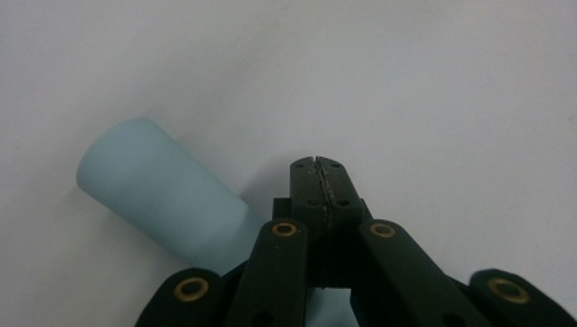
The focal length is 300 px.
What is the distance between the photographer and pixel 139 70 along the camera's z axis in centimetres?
12.3

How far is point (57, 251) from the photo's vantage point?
103 mm

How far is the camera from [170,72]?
0.407 ft

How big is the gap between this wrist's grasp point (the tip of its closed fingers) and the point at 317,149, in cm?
1.5

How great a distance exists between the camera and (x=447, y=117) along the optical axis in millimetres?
128

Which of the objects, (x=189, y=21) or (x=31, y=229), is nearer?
(x=31, y=229)

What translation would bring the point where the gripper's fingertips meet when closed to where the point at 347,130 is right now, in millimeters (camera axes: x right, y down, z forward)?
(15, -21, 9)

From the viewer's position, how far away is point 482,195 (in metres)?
0.120

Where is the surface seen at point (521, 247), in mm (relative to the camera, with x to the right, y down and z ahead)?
(92, 33, 116)

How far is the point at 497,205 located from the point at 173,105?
0.138 metres

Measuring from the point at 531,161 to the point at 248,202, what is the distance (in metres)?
0.121

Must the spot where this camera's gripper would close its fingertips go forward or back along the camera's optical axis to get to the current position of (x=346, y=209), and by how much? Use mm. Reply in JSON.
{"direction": "back", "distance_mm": 38}

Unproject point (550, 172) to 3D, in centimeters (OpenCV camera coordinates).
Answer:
(11.2, 0.4, 12.5)

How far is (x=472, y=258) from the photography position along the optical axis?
11.3cm

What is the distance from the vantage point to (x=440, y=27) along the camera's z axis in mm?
141

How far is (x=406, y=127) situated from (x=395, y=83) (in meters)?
0.021

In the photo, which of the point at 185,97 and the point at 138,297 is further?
the point at 185,97

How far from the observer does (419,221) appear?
11.5 cm

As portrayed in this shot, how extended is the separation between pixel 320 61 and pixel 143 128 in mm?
78

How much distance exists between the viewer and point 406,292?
0.051 metres

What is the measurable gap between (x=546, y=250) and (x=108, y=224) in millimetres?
168

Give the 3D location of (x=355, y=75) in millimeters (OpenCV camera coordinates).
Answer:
(30, -39, 130)

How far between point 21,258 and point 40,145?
0.041 m

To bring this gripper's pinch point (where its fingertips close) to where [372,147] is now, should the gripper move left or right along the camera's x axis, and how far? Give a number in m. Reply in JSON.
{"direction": "right", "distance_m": 0.025}
